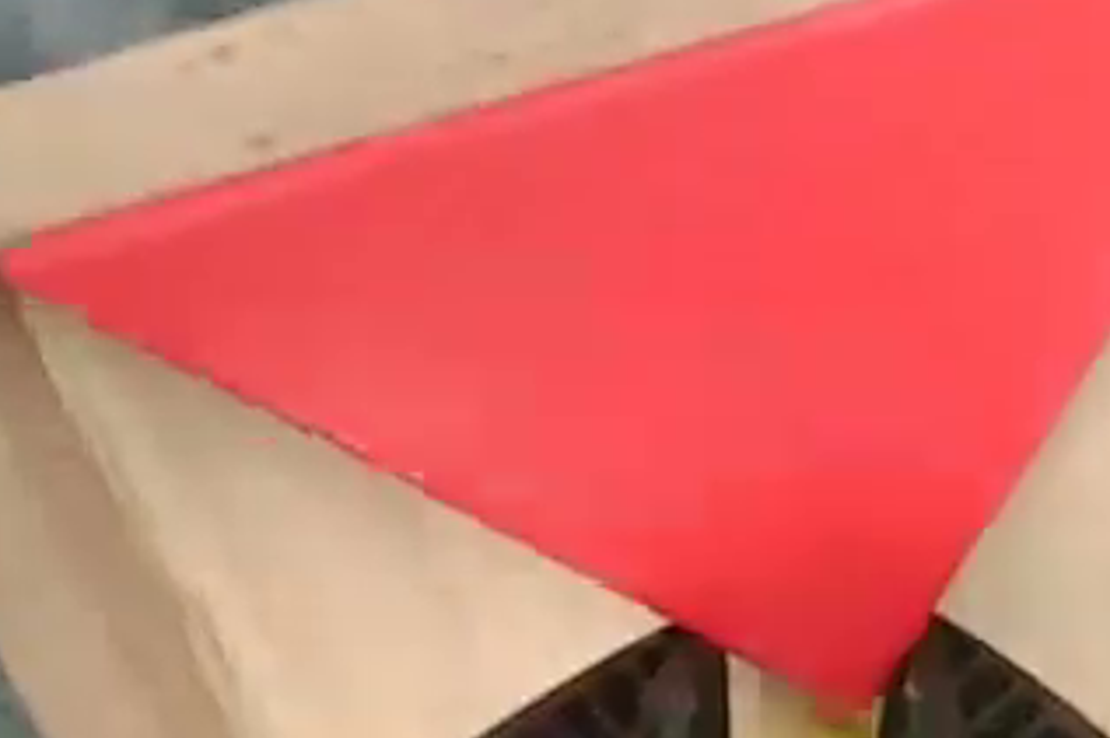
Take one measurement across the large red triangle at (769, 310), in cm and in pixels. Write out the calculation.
Physical size ≈ 5.8 cm
Opposite edges: (694, 47), (878, 686)
Size in the image = √((878 − 694)² + (686 − 47)²) = 665 px
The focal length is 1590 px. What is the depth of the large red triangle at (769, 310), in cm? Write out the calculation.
Distance from the camera = focal length × physical size / size in the image = 1590 × 5.8 / 665 = 13.9 cm
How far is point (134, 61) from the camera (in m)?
0.125
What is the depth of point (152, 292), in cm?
13.0
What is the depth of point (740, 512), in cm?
13.7
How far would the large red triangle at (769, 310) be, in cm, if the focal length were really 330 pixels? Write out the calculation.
Distance from the camera = focal length × physical size / size in the image = 330 × 5.8 / 665 = 2.9 cm
